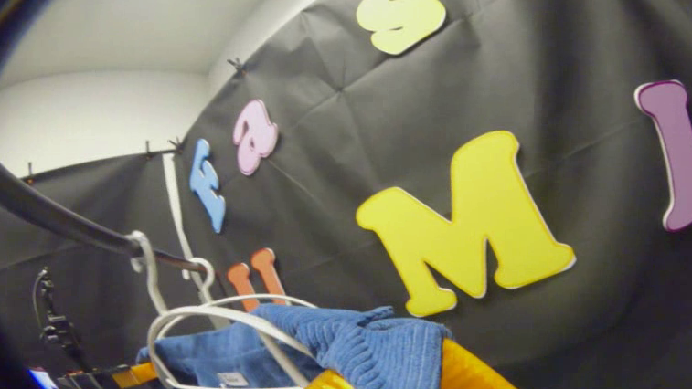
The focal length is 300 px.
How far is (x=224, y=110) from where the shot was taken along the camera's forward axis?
1008 mm

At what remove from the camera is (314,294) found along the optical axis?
0.698m

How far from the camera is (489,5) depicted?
0.446 metres

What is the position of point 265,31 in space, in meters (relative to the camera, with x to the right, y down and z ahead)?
(-0.602, -1.232, 1.637)

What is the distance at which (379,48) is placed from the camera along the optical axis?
0.614 m

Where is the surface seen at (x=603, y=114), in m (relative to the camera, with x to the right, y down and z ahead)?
(0.402, -0.161, 0.318)

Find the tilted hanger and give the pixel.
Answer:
(219, 323)

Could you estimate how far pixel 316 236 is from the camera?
2.261 ft

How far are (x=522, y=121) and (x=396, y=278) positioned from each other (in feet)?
1.348

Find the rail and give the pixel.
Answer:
(55,215)

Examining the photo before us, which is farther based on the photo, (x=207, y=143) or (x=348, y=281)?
(x=207, y=143)

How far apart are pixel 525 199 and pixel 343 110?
1.502 feet

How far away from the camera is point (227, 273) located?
96.4cm

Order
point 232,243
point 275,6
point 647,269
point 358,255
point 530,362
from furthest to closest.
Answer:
point 275,6 → point 232,243 → point 358,255 → point 530,362 → point 647,269

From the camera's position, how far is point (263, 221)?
2.702ft

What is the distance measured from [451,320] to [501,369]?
16.4 centimetres

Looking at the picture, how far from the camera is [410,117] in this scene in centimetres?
55.5

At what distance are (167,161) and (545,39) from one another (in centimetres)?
153.5

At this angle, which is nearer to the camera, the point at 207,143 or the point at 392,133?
the point at 392,133
